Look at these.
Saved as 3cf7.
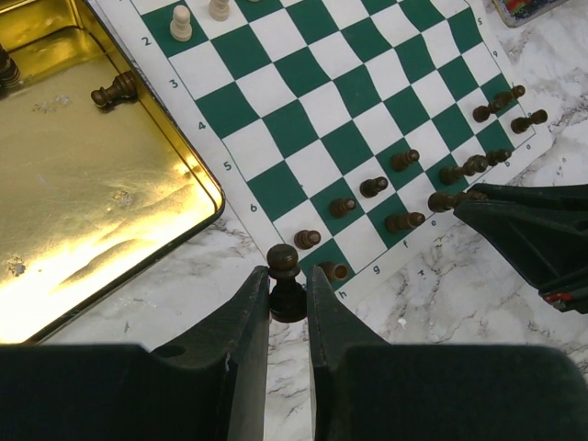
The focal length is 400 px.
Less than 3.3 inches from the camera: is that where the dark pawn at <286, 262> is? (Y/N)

N.

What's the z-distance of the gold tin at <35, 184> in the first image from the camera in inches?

10.5 inches.

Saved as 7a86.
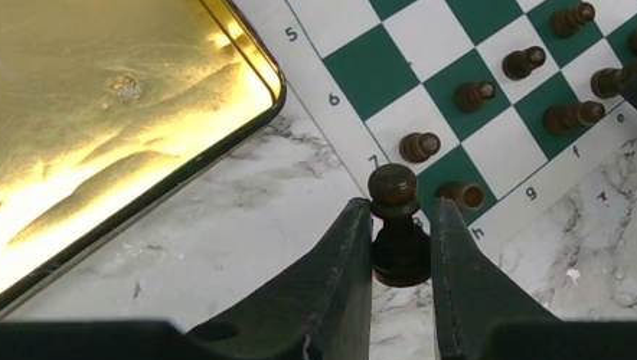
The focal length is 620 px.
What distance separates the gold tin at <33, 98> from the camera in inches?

11.3 inches.

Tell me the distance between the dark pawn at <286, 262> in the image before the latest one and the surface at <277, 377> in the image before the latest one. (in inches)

7.6 inches.

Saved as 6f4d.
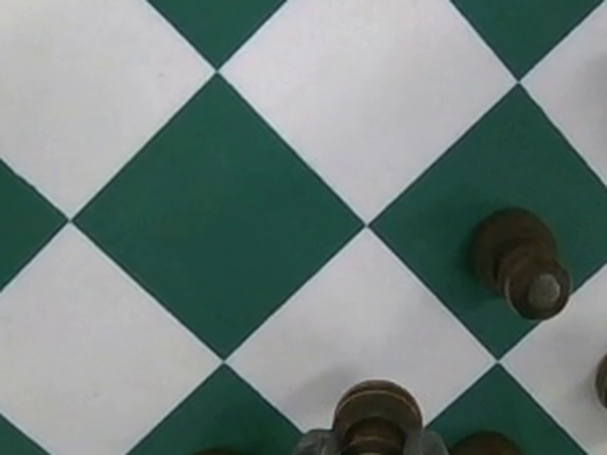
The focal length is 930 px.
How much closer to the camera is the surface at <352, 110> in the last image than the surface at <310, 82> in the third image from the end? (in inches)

6.7 inches.

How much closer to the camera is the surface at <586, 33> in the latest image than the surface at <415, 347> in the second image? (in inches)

5.8 inches.

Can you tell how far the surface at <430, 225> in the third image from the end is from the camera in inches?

14.0 inches.

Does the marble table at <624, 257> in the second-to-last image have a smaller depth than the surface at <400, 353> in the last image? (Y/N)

N.

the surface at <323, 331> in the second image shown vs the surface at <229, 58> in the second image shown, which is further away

The surface at <229, 58> in the second image shown.

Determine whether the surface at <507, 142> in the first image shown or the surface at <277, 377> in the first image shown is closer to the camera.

The surface at <277, 377> in the first image shown.

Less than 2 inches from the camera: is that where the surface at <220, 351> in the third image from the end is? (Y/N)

N.

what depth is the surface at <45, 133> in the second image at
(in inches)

11.3 inches.

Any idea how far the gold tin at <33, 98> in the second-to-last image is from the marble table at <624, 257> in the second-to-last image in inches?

11.9 inches.

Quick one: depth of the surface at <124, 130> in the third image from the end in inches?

11.3 inches.

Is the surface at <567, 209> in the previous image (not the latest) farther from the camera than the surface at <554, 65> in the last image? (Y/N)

Y.

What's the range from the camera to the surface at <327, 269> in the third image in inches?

6.8 inches.

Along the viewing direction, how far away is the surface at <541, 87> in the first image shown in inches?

16.7 inches.

